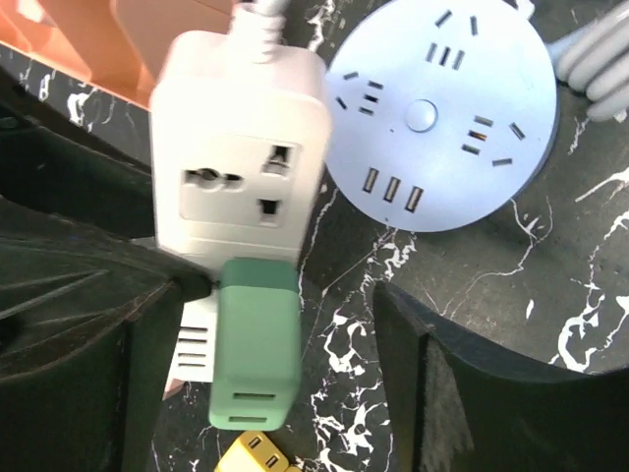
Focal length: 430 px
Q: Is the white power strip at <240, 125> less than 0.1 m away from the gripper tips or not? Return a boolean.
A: true
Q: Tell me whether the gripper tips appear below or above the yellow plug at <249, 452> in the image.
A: above
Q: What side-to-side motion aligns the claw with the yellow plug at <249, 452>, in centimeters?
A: left 2.7 cm
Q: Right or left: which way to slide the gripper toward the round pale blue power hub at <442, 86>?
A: right
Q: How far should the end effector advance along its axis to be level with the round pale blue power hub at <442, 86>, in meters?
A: 0.089 m
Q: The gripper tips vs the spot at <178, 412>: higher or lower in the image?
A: higher
